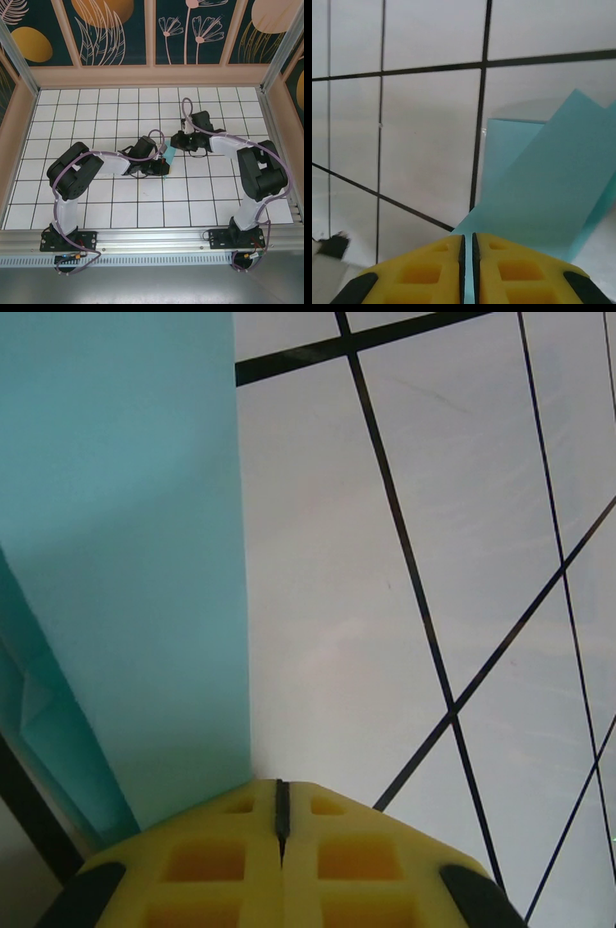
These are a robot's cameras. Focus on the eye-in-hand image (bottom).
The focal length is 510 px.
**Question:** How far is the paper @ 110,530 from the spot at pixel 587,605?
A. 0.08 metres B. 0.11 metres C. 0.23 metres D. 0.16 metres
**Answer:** C. 0.23 metres

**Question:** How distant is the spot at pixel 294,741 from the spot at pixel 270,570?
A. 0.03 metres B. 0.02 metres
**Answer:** A. 0.03 metres

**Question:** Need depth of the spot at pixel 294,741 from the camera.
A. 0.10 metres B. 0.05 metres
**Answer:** A. 0.10 metres

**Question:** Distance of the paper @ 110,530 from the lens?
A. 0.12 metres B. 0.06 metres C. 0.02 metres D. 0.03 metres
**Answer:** B. 0.06 metres

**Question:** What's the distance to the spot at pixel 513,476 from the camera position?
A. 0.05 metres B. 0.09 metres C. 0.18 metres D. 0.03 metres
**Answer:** C. 0.18 metres

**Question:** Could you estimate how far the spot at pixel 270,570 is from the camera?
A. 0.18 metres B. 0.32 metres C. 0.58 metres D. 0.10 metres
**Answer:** D. 0.10 metres

